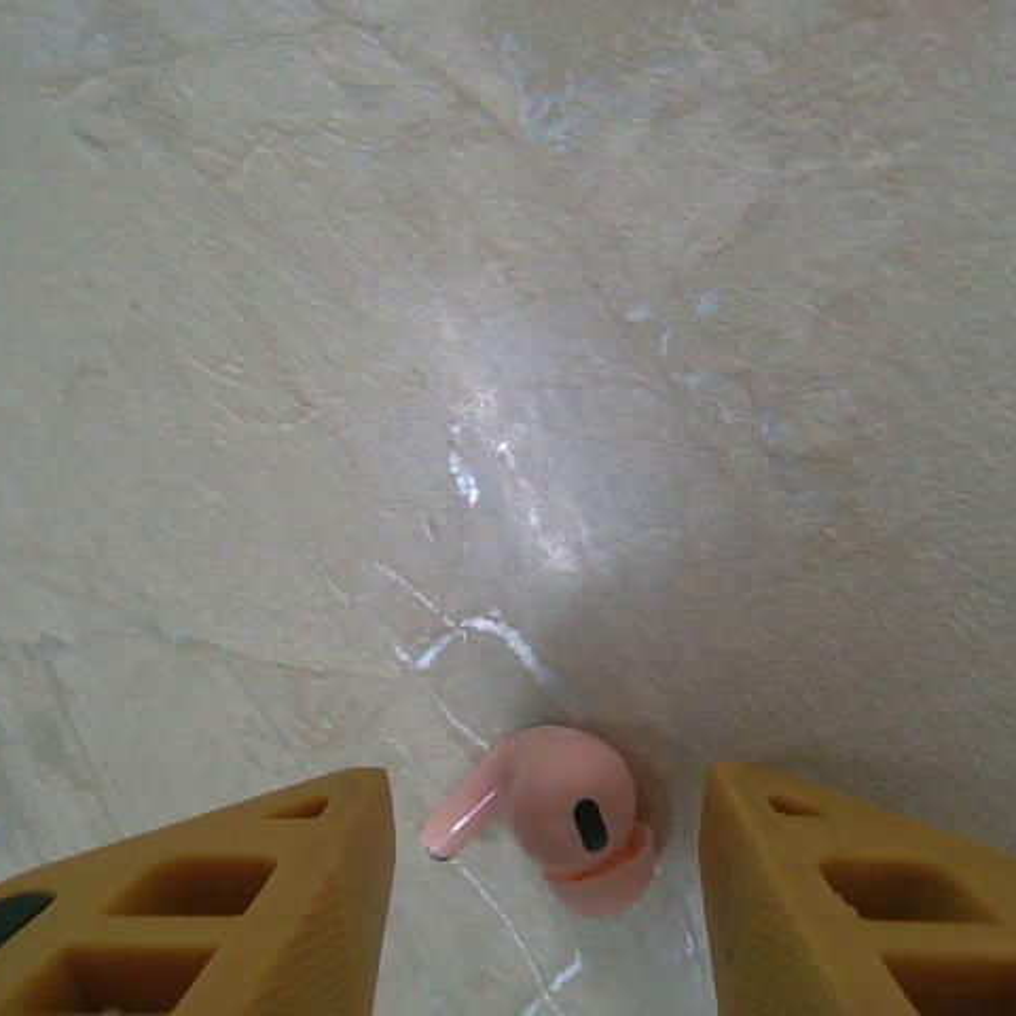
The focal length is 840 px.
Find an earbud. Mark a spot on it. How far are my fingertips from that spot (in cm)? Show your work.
Where the fingertips would meet: at (549, 803), depth ≈ 9.4 cm
Earbud: at (564, 792), depth ≈ 9.4 cm
Ahead = object depth - fingertip depth = 9.4 - 9.4 = 0.0 cm
Right of the fingertips ≈ 0.2 cm
Down from the fingertips ≈ -0.1 cm
Total distance = sqrt(ahead^2 + right^2 + down^2) = sqrt(0.0^2 + 0.2^2 + (-0.1)^2) = 0.2 cm
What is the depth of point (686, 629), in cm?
9.7
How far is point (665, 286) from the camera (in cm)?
9.4
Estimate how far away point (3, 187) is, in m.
0.141
